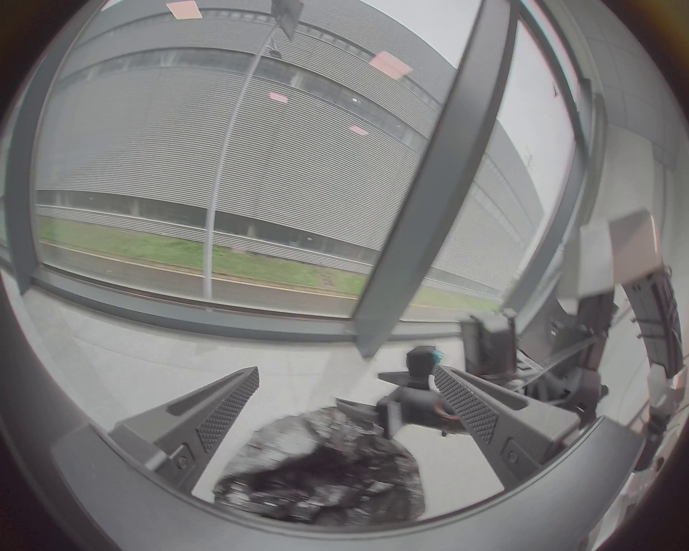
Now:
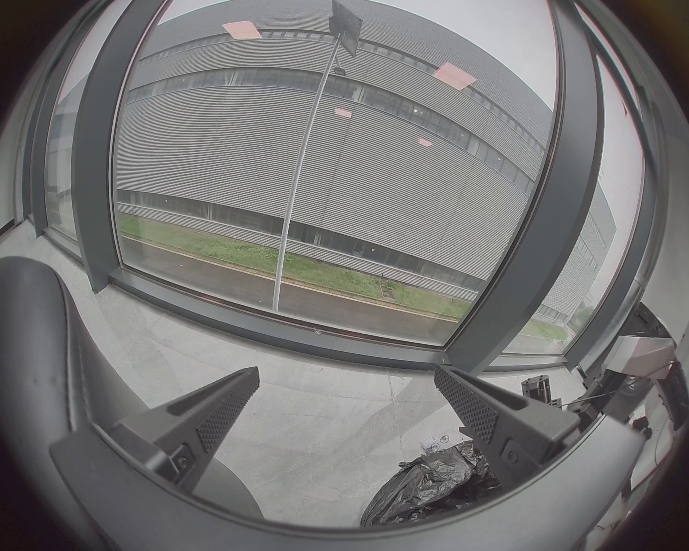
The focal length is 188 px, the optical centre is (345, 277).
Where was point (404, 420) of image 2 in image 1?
[300, 393]
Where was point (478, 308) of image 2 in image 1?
[375, 273]
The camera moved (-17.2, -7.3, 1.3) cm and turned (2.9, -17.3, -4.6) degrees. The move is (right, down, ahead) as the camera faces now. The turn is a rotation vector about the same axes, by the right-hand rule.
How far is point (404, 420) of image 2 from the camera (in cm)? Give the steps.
In image 1: (300, 393)
Lens distortion: too large to triangulate
Depth by eye ≈ 43.0 cm
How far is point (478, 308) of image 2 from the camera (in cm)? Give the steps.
In image 1: (375, 273)
Lens distortion: too large to triangulate
Depth by eye ≈ 56.0 cm
